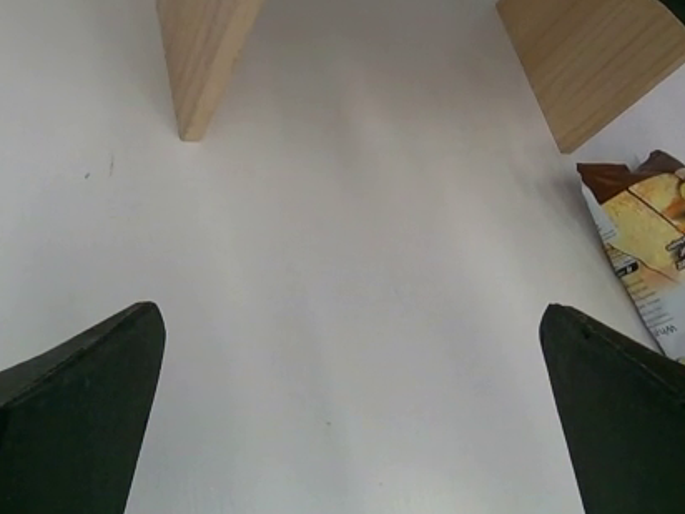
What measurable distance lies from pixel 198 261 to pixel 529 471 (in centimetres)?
27.8

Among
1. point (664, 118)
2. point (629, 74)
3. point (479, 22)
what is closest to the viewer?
point (629, 74)

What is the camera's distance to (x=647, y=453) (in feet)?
0.32

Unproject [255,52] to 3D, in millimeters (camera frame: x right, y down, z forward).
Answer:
(-72, -169, 531)

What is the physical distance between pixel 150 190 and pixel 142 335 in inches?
12.59

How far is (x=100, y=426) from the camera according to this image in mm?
114

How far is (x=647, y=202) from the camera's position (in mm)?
554

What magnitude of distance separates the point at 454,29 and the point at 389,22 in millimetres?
82

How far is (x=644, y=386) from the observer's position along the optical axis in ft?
0.32

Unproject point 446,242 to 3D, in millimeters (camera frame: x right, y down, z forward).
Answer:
(85, -12, 529)

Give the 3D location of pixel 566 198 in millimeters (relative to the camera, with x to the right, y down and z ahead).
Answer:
(217, -57, 619)

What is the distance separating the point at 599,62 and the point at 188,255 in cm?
42.4

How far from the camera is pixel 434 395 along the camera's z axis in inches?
18.19

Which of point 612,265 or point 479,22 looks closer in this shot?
point 612,265

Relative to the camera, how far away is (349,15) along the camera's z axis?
600 millimetres

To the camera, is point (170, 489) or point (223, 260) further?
point (223, 260)

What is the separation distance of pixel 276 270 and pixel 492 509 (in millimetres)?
220

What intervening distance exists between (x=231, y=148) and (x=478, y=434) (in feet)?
0.90

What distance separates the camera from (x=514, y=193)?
590 millimetres

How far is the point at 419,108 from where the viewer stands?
1.919 ft

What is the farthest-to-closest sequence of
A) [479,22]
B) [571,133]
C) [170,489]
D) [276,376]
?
[479,22] → [571,133] → [276,376] → [170,489]

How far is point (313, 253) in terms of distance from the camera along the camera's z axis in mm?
470

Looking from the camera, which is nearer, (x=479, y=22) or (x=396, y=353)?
(x=396, y=353)
